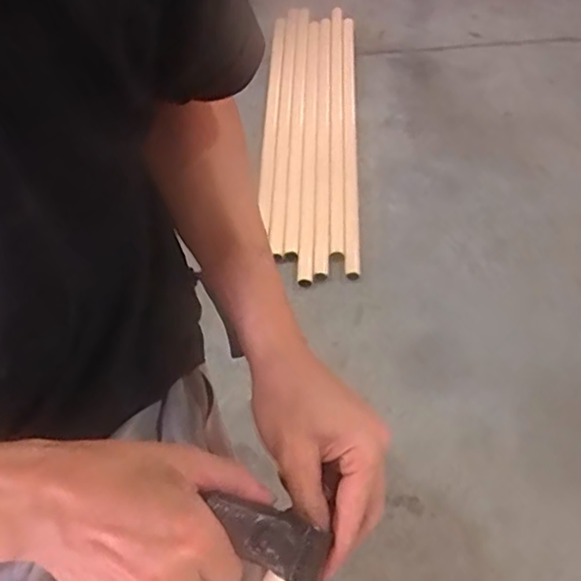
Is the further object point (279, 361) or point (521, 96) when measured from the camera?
point (521, 96)

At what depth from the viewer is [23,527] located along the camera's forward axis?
288 mm

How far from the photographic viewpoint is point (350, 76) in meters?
1.336

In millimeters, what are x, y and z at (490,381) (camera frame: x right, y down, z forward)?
(316, 144, 960)

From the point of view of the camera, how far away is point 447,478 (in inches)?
35.11

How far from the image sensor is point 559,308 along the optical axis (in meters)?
1.042

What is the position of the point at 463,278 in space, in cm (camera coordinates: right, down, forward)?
(31.5, -2.2, 110.6)

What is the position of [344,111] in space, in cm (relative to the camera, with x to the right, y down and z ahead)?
(11.4, -37.9, 128.0)

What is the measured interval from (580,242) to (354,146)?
1.547ft

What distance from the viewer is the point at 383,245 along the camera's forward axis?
1137 millimetres

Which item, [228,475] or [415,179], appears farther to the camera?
[415,179]

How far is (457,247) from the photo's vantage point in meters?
1.139

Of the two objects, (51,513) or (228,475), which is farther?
(228,475)

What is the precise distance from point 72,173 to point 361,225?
89.4 centimetres

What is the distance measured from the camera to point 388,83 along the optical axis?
4.369ft

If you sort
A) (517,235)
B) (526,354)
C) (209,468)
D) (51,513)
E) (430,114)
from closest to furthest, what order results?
(51,513) < (209,468) < (526,354) < (517,235) < (430,114)

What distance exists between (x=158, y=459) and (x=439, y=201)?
3.186 ft

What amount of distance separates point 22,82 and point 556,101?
1.340m

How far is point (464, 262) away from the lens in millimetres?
1124

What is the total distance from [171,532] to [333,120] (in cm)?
110.5

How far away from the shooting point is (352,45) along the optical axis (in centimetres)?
139.7

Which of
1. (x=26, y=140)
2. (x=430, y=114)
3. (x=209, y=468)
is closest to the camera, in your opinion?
(x=26, y=140)

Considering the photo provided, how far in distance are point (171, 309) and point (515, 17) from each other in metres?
1.429
